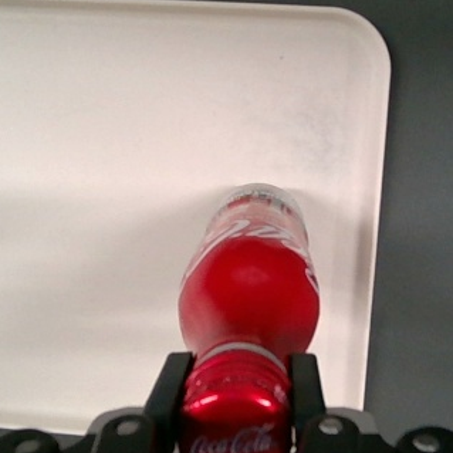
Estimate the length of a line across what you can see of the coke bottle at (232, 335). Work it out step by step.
Physical size ~ 4.0 cm
Endpoints: (183, 335), (311, 335)
Apparent size = 311 - 183 = 128 px
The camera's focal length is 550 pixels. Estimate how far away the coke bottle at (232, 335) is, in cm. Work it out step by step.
Depth = focal length * physical size / apparent size = 550 * 4.0 / 128 = 17.2 cm
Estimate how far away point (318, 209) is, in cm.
32.9
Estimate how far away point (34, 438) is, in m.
0.11
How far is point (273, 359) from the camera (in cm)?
13.1
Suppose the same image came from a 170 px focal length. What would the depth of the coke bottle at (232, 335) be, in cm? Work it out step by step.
Depth = focal length * physical size / apparent size = 170 * 4.0 / 128 = 5.3 cm
